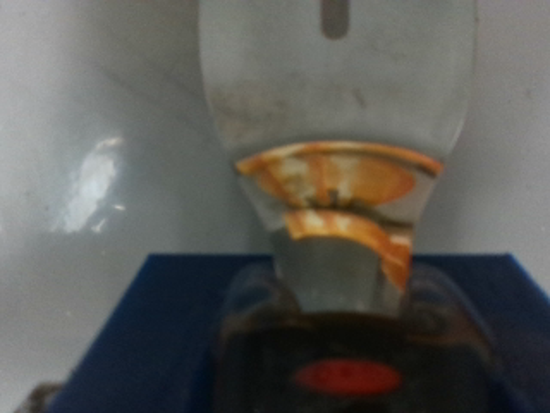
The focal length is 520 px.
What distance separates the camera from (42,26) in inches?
3.75

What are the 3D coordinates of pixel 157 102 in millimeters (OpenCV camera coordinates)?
(-23, -19, 98)

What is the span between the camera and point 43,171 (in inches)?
3.90

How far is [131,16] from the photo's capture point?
0.310 ft

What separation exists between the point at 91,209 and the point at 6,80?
1.09 inches

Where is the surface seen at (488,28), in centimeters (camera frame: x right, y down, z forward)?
(3.7, -3.2, 9.5)

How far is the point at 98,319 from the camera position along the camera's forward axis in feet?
0.34

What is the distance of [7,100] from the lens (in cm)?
9.7

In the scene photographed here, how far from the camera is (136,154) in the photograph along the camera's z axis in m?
0.10

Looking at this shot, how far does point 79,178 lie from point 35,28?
0.091 feet

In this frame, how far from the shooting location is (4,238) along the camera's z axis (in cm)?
10.1

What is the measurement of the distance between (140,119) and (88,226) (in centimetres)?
2.3

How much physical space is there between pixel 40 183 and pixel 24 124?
1.1 cm

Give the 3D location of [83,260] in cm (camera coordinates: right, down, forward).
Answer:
(-3.9, 1.1, 10.2)

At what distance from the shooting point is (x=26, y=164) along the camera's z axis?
99mm

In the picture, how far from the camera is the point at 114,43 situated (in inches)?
3.76
